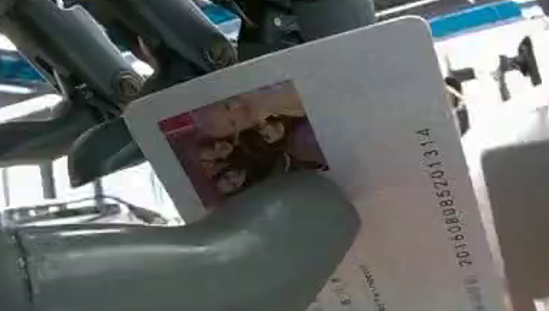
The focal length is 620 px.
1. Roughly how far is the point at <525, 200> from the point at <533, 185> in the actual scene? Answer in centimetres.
0.9 centimetres
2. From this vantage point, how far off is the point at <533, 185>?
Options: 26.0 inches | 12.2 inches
12.2 inches
